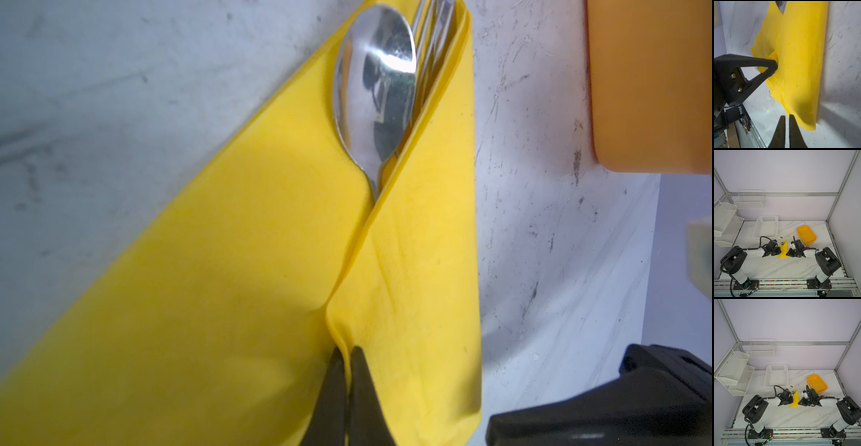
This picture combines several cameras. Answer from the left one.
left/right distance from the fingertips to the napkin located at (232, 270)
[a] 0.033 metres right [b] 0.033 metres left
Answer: b
